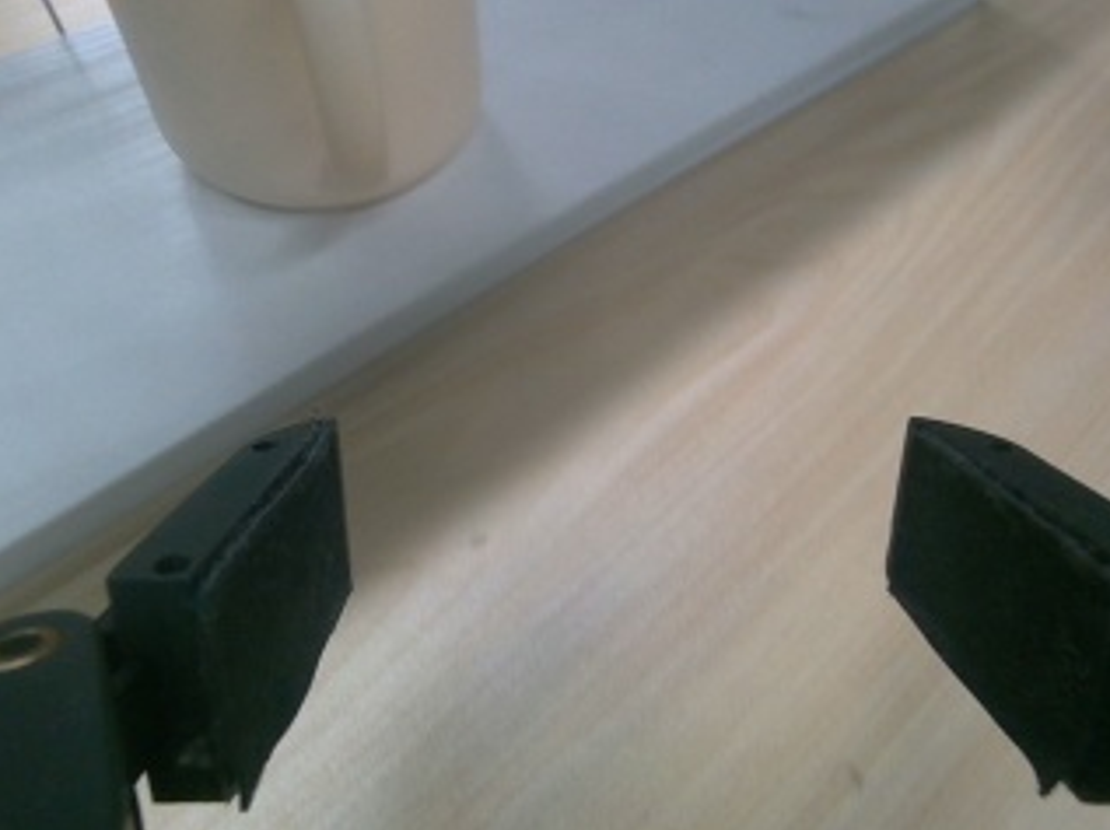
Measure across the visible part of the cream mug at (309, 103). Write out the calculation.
Real size ≈ 7.9 cm
Edges: (152, 103), (477, 103)
Size in pixels = 477 - 152 = 325 px
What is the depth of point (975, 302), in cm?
21.1
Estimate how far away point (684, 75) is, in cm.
23.4
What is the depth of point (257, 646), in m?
0.07
